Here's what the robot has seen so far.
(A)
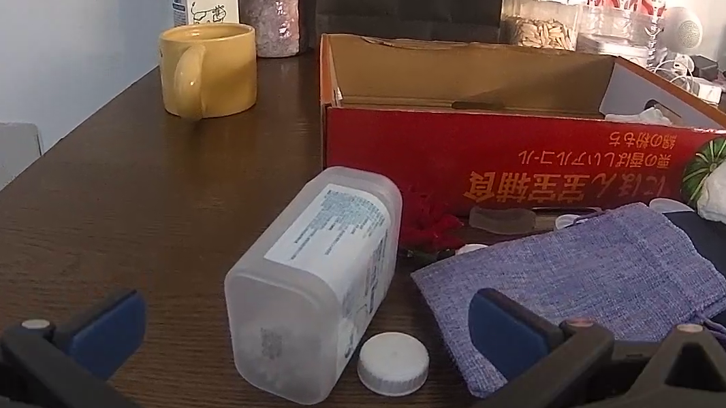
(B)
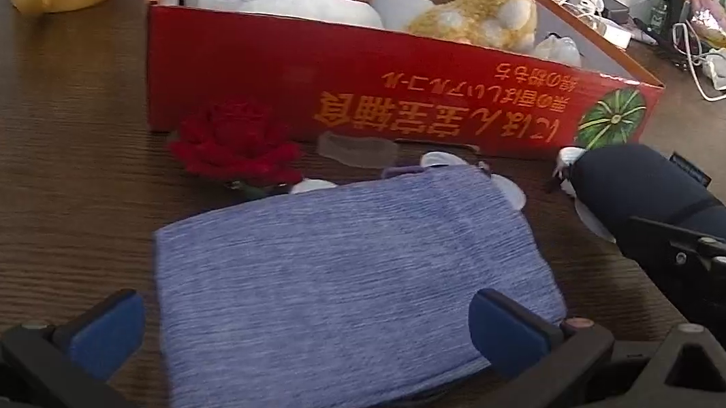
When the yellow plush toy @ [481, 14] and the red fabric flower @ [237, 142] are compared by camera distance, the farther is the yellow plush toy.
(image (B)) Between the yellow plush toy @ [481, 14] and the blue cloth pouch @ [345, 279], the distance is 0.22 m.
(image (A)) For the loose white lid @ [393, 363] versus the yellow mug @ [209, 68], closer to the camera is the loose white lid.
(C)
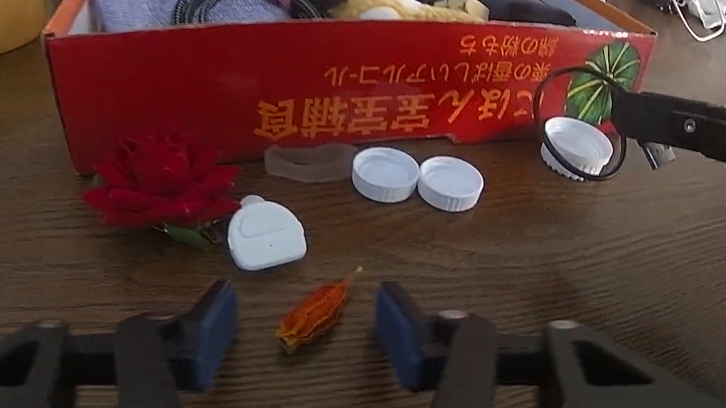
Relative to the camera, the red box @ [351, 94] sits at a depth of 0.22 m.
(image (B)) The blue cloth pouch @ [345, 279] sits 0.17 m from the camera.
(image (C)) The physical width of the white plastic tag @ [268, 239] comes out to 0.03 m.
